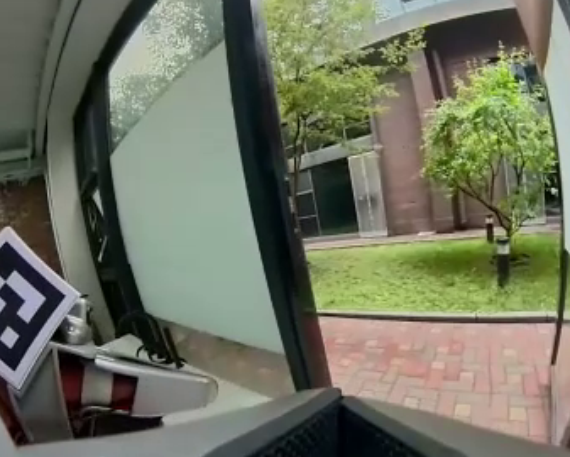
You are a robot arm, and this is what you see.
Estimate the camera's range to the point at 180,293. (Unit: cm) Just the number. 124.1
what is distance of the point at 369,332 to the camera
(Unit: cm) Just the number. 200.7
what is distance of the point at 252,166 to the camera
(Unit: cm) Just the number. 67.3
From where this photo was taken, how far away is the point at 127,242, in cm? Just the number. 166.3
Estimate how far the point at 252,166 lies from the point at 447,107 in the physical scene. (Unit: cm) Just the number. 356.3
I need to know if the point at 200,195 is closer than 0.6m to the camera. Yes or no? No.
